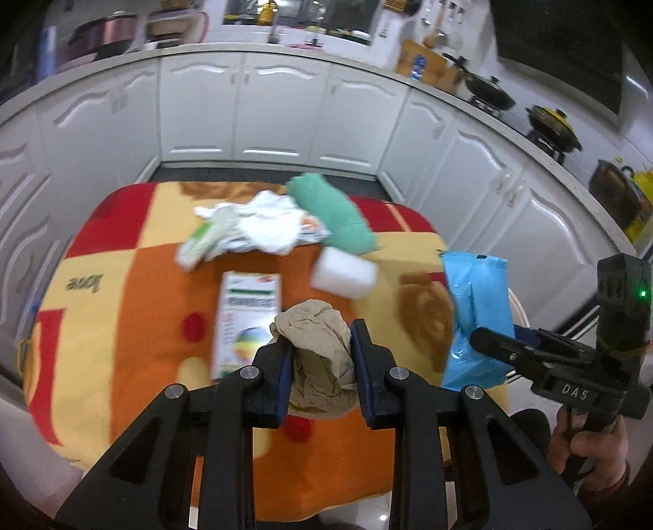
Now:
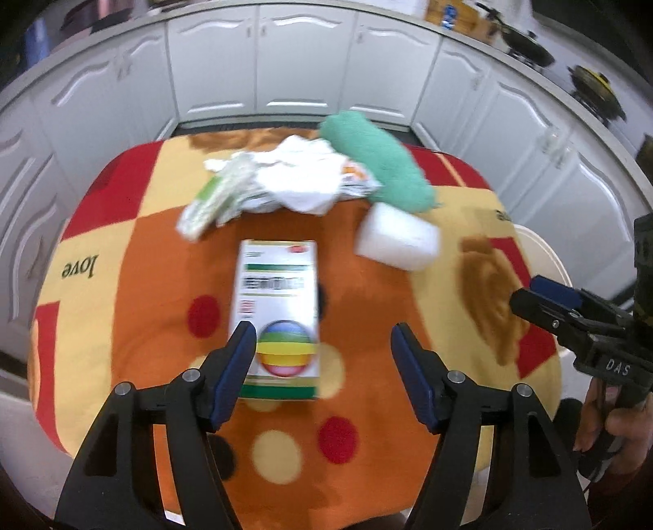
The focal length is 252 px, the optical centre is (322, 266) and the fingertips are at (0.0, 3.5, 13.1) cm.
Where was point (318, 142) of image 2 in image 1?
[285, 198]
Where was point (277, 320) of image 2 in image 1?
[249, 328]
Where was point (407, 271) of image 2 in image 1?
[350, 299]
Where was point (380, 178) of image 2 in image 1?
[330, 228]
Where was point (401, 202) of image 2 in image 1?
[347, 246]
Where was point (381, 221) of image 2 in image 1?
[329, 261]
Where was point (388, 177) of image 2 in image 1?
[337, 227]
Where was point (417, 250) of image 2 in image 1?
[358, 283]
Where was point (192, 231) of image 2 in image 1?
[187, 263]
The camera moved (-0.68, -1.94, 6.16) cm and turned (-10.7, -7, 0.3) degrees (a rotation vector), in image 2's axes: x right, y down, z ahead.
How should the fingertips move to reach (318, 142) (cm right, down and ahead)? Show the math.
Match in image 1: (285, 198)
Lens distortion: small
Corrected for the turn = (285, 198) rotated by (10.7, 7, -0.3) degrees = (314, 145)
Shift in x = 314 - 318 = -4 px, too small to triangulate
Depth by eye ~ 21.3 cm
Right of the camera ~ -0.4 cm
Down from the camera ~ -11.5 cm
Offset = (right, down, depth) - fingertips = (-0.4, -11.5, 21.3) - (0.0, 3.5, 13.1) = (-0.4, -15.0, 8.2) cm
If I closed now, would that point be between the fingertips? no
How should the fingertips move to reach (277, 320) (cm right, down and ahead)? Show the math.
Match in image 1: (249, 328)
Lens distortion: small
Corrected for the turn = (249, 328) rotated by (10.7, 7, -0.3) degrees = (283, 279)
Shift in y = 279 - 320 = -41 px
Pixels from centre = 279 - 266 = 13 px
Depth = (focal length * move down - pixels from centre * move ahead) / shift = (252 * (-1.94) - 13 * 6.16) / (-41) = (-488.88 - 80.08) / (-41) = -568.96 / (-41) = 13.9 cm
Right of the camera ~ -2.6 cm
Down from the camera ~ 3.1 cm
Offset = (right, down, depth) - fingertips = (-2.6, 3.1, 13.9) - (0.0, 3.5, 13.1) = (-2.6, -0.4, 0.8) cm
If I closed now, would that point be between the fingertips? maybe
